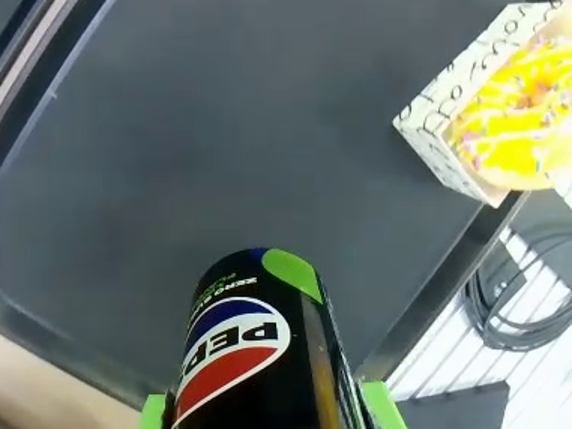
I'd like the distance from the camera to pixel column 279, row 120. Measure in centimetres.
28.0 cm

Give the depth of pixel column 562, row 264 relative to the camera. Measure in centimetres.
52.6 cm

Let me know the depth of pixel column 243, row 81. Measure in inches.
10.7 in

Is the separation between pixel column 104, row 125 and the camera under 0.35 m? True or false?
true

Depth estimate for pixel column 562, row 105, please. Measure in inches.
8.8 in

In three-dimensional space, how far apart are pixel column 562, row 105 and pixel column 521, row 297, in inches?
14.0 in

